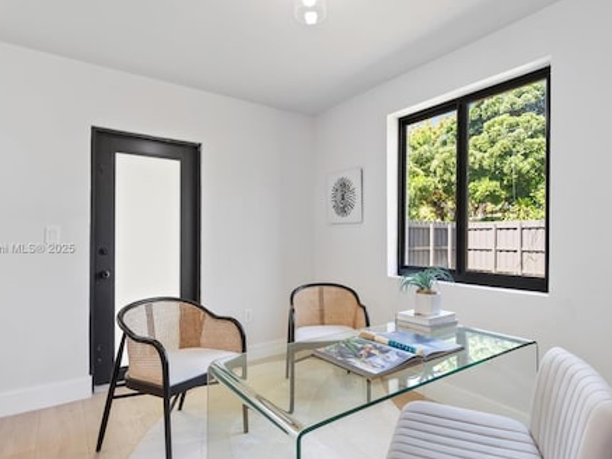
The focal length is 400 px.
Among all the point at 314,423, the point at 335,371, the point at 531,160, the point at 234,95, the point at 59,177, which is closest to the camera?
the point at 314,423

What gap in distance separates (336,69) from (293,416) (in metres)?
2.51

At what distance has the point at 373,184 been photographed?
3.18m

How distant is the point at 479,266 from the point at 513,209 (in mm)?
418

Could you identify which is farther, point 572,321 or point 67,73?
point 67,73

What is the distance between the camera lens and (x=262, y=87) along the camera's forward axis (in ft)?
10.8

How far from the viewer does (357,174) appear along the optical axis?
333cm

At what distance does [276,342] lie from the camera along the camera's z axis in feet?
12.2

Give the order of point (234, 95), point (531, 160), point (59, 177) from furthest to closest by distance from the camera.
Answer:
1. point (234, 95)
2. point (59, 177)
3. point (531, 160)

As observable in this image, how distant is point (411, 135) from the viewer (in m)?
3.05

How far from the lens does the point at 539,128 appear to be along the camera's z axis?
218cm

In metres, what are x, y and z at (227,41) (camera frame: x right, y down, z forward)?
(-0.47, -1.15, 2.56)

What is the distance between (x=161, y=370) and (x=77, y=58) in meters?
2.24

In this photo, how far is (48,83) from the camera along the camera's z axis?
2861 mm

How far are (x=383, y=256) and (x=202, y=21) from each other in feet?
6.35

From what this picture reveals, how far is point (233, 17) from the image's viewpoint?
2.28 m

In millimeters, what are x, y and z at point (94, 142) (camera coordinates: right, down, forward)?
(-1496, -619, 3052)

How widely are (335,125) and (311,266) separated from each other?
136 centimetres

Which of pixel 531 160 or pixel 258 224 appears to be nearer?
pixel 531 160

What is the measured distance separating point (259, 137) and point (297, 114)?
1.59ft

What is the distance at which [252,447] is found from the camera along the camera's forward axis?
1.40 meters

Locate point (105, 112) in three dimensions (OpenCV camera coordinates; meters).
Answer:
(-1.41, -0.83, 3.04)

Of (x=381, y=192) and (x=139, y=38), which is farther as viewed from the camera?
(x=381, y=192)
